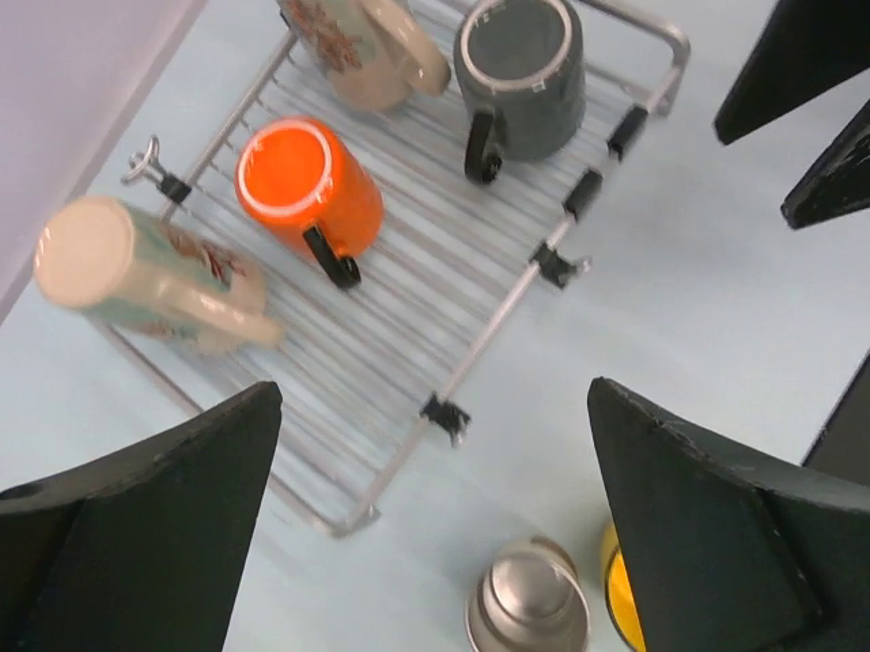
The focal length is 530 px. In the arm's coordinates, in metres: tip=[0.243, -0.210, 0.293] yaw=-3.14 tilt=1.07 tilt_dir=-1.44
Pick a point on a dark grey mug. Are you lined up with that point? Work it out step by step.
Dark grey mug: pixel (518, 48)
Spot straight below the gripper: (518, 412)
Offset right in the image ≈ 0.018 m
Offset up in the image ≈ 0.224 m
Image right, in the arm's axes = (cos(yaw), sin(yaw)) = (cos(-3.14), sin(-3.14)) = (-1.000, -0.002)
Image up, in the arm's axes = (-sin(yaw), cos(yaw)) = (0.002, -1.000)
Move = offset right × image right + offset up × image up = 0.018 × (-1.000, -0.002) + 0.224 × (0.002, -1.000) = (-0.018, -0.224) m
Goal = tip + move = (0.243, -0.210) + (-0.018, -0.224) = (0.225, -0.434) m
Length of the move = √((-0.018)² + (-0.224)²) = 0.225 m
Lined up (within 0.02 m)? 0.225 ≥ 0.02, so no
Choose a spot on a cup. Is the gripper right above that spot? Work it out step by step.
Cup: pixel (116, 265)
Spot straight below the gripper: (518, 412)
Offset right in the image ≈ -0.217 m
Offset up in the image ≈ 0.084 m
Image right, in the arm's axes = (cos(yaw), sin(yaw)) = (cos(-3.14), sin(-3.14)) = (-1.000, -0.002)
Image up, in the arm's axes = (-sin(yaw), cos(yaw)) = (0.002, -1.000)
Move = offset right × image right + offset up × image up = -0.217 × (-1.000, -0.002) + 0.084 × (0.002, -1.000) = (0.217, -0.084) m
Goal = tip + move = (0.243, -0.210) + (0.217, -0.084) = (0.460, -0.294) m
Length of the move = √(0.217² + (-0.084)²) = 0.233 m
Lined up (within 0.02 m)? 0.233 ≥ 0.02, so no
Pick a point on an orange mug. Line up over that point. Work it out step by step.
Orange mug: pixel (303, 186)
Spot straight below the gripper: (518, 412)
Offset right in the image ≈ -0.128 m
Offset up in the image ≈ 0.149 m
Image right, in the arm's axes = (cos(yaw), sin(yaw)) = (cos(-3.14), sin(-3.14)) = (-1.000, -0.002)
Image up, in the arm's axes = (-sin(yaw), cos(yaw)) = (0.002, -1.000)
Move = offset right × image right + offset up × image up = -0.128 × (-1.000, -0.002) + 0.149 × (0.002, -1.000) = (0.128, -0.149) m
Goal = tip + move = (0.243, -0.210) + (0.128, -0.149) = (0.371, -0.359) m
Length of the move = √(0.128² + (-0.149)²) = 0.196 m
Lined up to begin with (within 0.02 m)? 0.196 ≥ 0.02, so no
